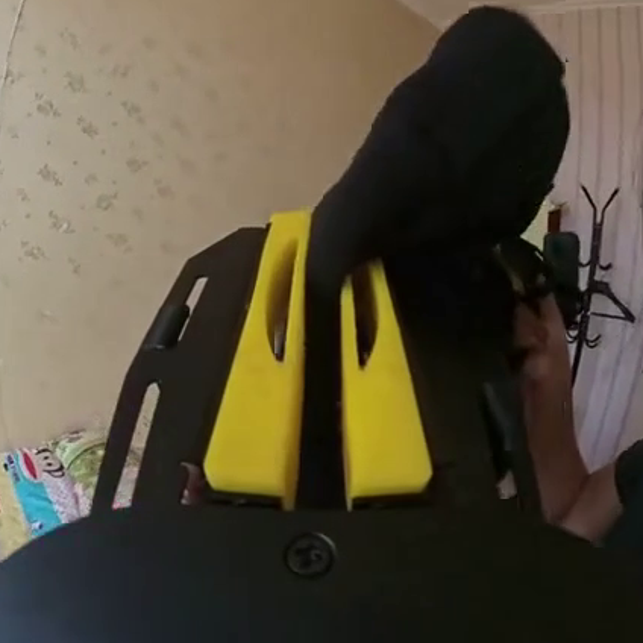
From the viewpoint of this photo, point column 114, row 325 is 1.703 m away.
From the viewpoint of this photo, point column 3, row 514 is 1.181 m away.
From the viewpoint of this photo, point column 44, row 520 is 1.238 m away.
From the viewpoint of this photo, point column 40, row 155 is 1.298 m away.
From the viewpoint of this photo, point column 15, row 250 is 1.332 m away.
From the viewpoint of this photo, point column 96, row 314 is 1.635 m away.
